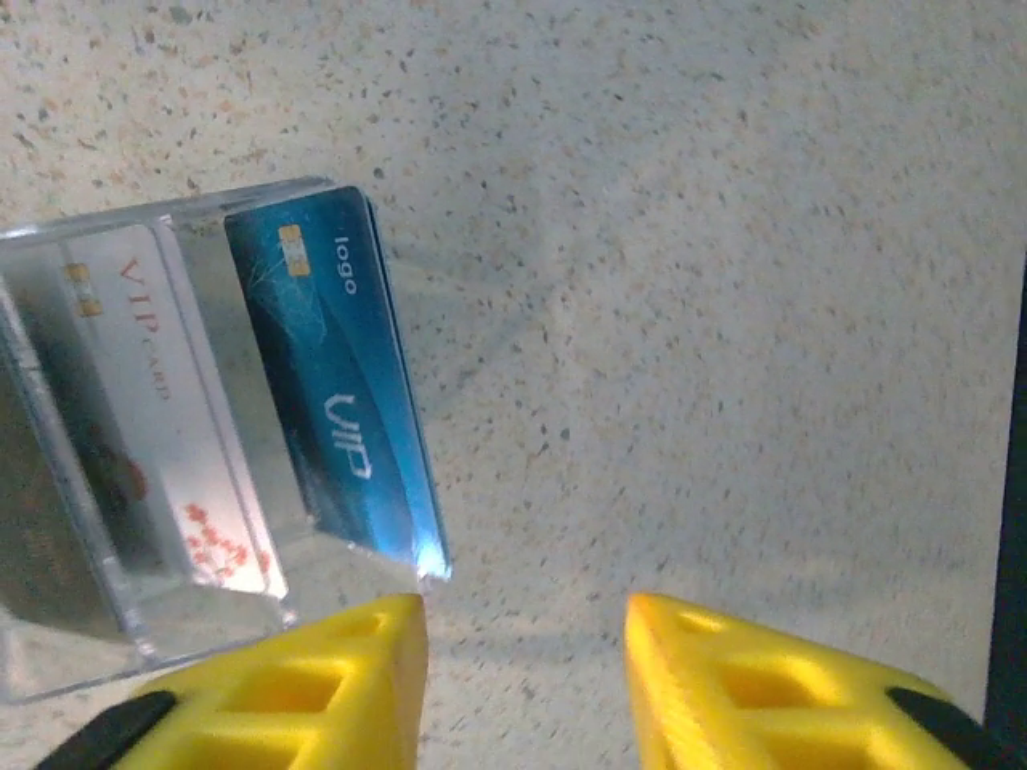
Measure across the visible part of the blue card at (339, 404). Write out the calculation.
Real size ≈ 8.5 cm
Opposite edges: (294, 199), (371, 550)
Apparent size = sqrt((371 - 294)^2 + (550 - 199)^2) = 359 px
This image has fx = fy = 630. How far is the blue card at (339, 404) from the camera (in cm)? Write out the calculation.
Depth = focal length * real size / apparent size = 630 * 8.5 / 359 = 14.9 cm
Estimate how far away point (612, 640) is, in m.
0.26
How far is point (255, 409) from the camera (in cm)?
19.1
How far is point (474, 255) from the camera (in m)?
0.21
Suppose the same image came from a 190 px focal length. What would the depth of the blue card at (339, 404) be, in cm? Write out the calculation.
Depth = focal length * real size / apparent size = 190 * 8.5 / 359 = 4.5 cm
